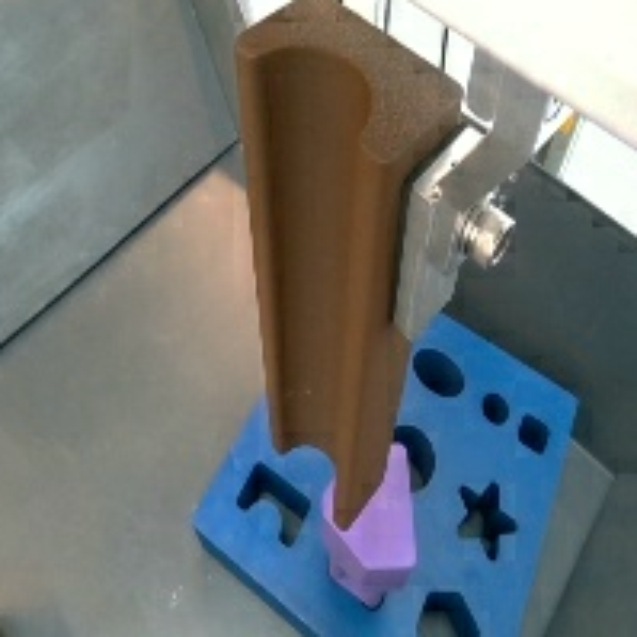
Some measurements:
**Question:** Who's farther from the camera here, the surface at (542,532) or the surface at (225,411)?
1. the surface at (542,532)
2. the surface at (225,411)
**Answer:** 2

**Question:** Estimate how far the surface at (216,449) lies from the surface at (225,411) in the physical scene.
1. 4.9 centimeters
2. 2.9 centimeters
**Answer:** 2

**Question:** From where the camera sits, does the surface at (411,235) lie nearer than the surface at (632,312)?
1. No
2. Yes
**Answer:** 2

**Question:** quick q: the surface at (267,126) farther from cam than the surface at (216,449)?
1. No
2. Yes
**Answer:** 1

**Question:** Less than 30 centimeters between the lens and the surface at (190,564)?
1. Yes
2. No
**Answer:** 2

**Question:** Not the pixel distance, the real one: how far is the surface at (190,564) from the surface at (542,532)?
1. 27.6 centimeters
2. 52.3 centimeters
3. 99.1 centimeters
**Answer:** 1

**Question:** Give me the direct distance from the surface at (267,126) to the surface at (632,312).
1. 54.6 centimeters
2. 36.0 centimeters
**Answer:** 2

